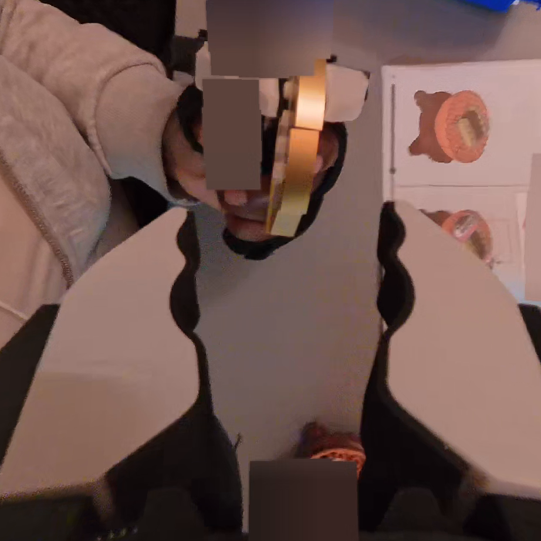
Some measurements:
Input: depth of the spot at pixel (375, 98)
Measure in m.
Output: That's 0.37 m.
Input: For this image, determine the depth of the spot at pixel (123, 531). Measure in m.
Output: About 0.07 m from the camera.
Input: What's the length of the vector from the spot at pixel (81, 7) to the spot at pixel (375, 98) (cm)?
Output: My estimate is 29 cm.
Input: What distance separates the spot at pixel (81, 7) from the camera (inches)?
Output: It's roughly 17 in from the lens.
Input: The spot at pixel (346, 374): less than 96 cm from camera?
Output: yep
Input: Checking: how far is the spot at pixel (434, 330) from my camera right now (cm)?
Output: Depth: 8 cm.
